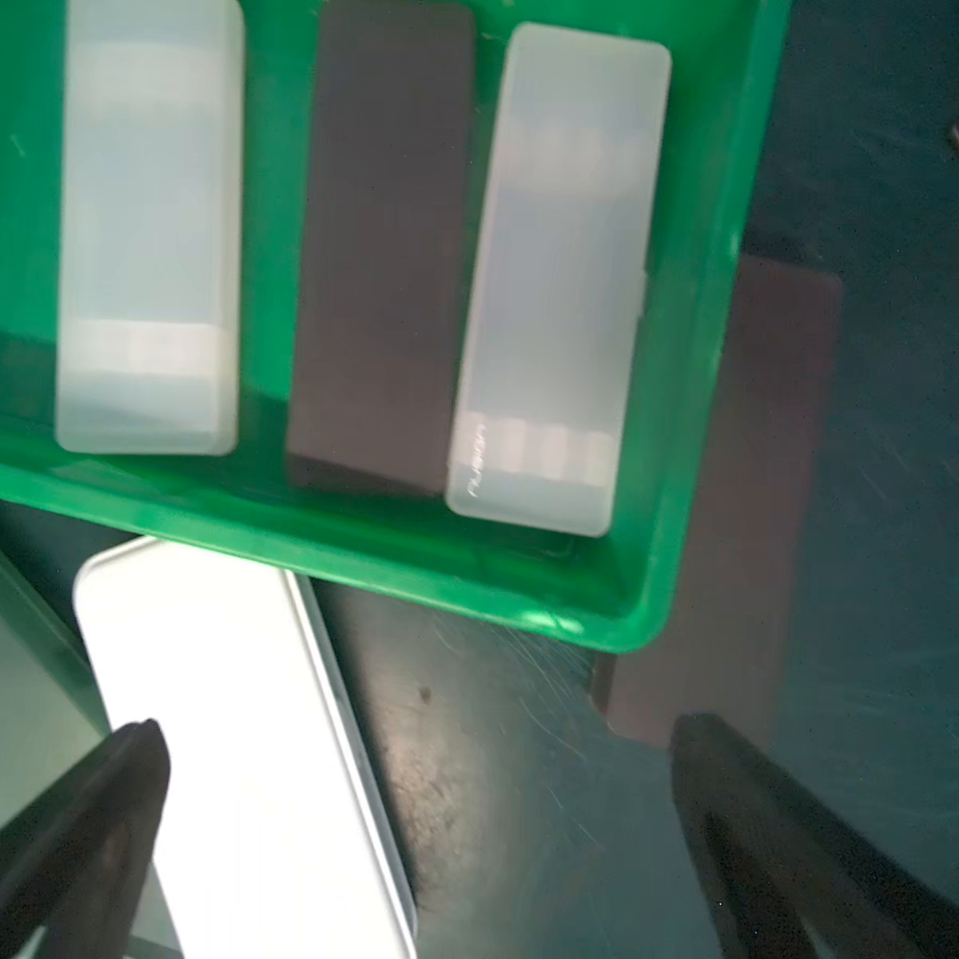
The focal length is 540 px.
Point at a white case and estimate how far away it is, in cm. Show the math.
Position in the image: (555, 308)
Edges: (475, 268), (643, 291)
Size in the image = sqrt((643 - 475)^2 + (291 - 268)^2) = 170 px
Real size: about 6.9 cm
Depth = focal length * real size / size in the image = 540 * 6.9 / 170 = 21.9 cm
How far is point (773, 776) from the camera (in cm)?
7.7
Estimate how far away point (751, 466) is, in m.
0.223
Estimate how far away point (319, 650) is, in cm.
22.2
